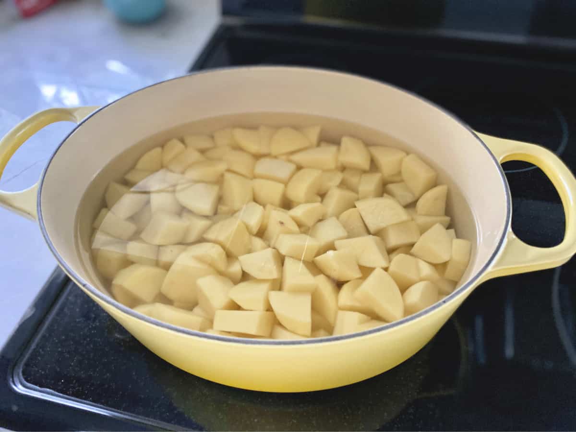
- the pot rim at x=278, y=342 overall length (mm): 283
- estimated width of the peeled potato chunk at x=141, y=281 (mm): 35
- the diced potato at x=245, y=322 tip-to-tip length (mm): 40
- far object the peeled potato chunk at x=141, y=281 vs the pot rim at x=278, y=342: peeled potato chunk
